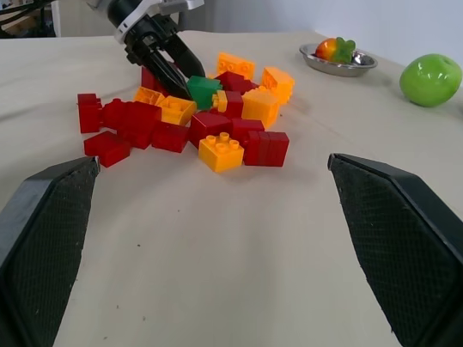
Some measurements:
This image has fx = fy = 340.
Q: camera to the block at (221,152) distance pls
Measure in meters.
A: 0.317 m
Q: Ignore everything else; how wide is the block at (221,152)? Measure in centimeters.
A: 4.2 cm
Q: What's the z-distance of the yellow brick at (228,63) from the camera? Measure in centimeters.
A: 50.8 cm
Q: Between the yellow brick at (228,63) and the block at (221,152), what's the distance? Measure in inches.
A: 9.1 in
